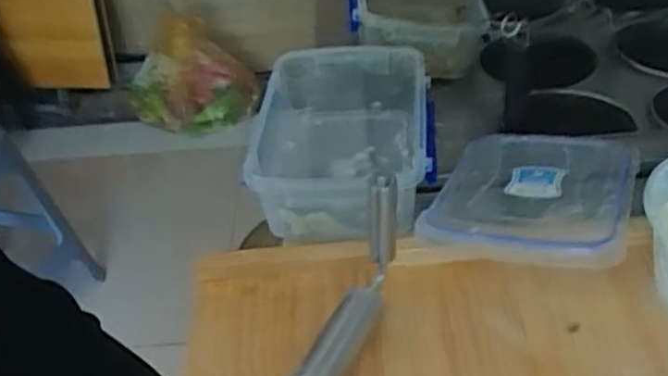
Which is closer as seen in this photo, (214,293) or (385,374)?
(385,374)

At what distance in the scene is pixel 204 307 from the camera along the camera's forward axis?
64.8 centimetres

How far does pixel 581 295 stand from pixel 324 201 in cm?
24.9

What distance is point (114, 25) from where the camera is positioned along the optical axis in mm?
2431

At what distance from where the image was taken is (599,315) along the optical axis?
56.7cm

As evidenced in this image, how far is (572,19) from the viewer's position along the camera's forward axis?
1171 millimetres

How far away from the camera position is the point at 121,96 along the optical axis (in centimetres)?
246.9

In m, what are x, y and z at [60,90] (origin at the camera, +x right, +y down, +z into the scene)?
(-0.930, -0.328, 2.487)

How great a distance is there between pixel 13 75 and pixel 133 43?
393mm

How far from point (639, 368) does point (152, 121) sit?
6.713 feet

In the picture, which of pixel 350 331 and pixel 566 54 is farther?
pixel 566 54

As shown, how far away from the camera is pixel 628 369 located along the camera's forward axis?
53.3cm

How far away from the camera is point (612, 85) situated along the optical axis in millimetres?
1035

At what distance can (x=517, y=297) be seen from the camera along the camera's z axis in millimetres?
592

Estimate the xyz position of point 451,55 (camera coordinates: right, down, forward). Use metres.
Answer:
(0.158, -0.176, 0.961)

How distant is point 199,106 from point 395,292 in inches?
69.49

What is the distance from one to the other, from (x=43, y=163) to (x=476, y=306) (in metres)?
2.31

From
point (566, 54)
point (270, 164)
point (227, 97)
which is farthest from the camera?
point (227, 97)

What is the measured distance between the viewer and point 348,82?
0.88m

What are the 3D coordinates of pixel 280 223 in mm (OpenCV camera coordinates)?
(-54, 37, 718)

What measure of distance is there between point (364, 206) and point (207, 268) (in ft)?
0.52

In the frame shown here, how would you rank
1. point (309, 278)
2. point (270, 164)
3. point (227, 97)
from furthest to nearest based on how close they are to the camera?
point (227, 97) → point (270, 164) → point (309, 278)

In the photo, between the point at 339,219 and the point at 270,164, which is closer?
the point at 339,219
